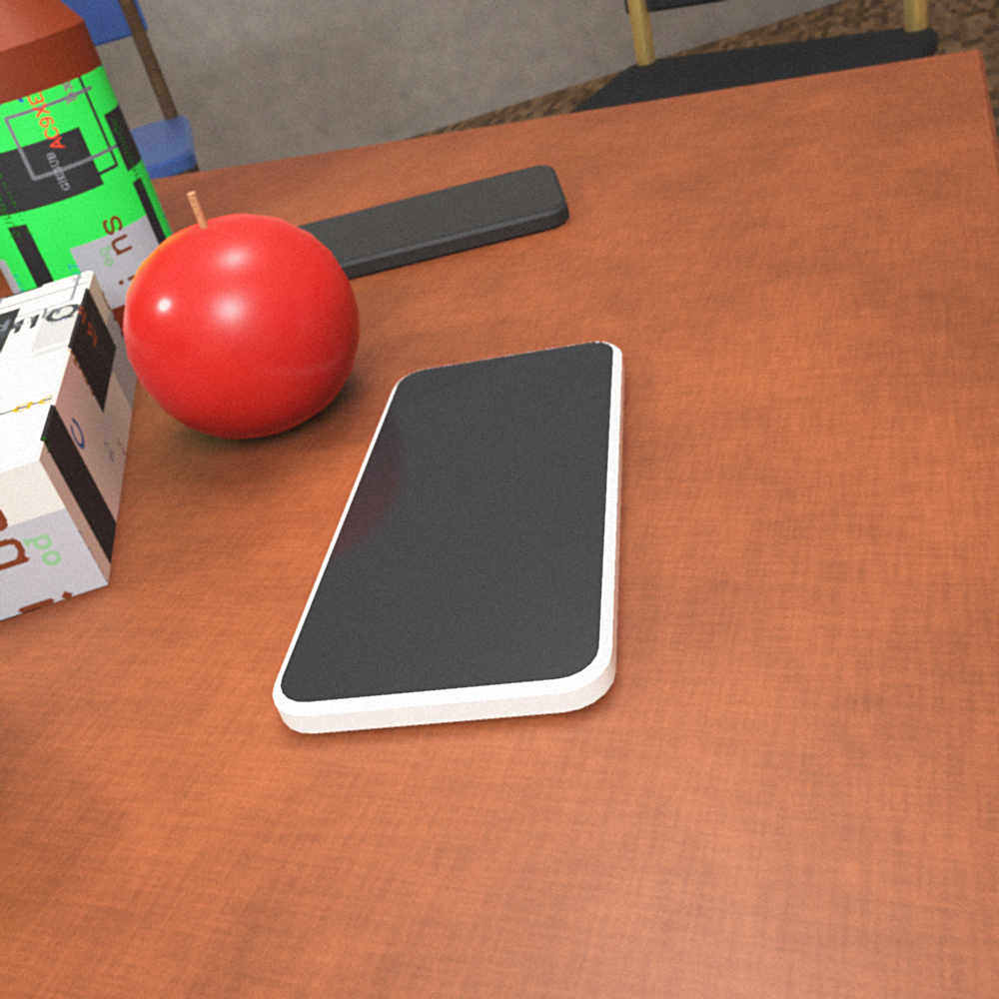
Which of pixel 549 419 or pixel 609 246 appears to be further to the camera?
pixel 609 246

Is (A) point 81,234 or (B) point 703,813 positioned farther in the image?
(A) point 81,234

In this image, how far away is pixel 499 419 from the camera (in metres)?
0.287

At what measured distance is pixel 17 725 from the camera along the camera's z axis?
23.8 cm

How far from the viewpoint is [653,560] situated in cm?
23.4

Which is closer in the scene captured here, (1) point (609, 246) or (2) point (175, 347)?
(2) point (175, 347)

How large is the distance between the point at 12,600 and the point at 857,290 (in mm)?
255

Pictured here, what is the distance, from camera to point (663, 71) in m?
1.499

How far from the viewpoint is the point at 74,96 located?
0.392 m

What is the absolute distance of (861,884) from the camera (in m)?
0.158

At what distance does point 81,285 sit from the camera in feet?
1.210

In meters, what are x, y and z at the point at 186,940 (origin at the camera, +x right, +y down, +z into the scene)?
(-0.053, 0.075, 0.178)

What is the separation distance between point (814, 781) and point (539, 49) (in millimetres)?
3619

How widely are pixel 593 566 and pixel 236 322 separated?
0.422 ft

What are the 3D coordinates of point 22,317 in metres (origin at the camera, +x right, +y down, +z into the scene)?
(-0.160, -0.061, 0.354)

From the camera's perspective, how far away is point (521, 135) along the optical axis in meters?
0.557

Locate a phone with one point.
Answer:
(473, 551)

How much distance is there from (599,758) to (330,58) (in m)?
3.460
